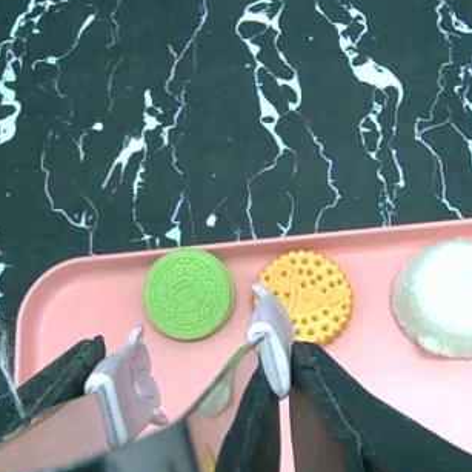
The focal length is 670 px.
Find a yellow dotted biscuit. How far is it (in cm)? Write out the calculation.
Location: (302, 277)
Edges: (286, 253), (339, 335)
Size in the image = √((339 - 286)² + (335 - 253)²) = 98 px
True size ≈ 4.7 cm
Distance = focal length · true size / size in the image = 670 · 4.7 / 98 = 32.1 cm
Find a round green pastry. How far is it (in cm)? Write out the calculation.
Location: (188, 297)
Edges: (143, 295), (234, 295)
Size in the image = 234 - 143 = 91 px
True size ≈ 4.5 cm
Distance = focal length · true size / size in the image = 670 · 4.5 / 91 = 33.1 cm
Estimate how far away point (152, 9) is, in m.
0.402
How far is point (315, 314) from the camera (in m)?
0.317
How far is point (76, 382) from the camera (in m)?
0.117
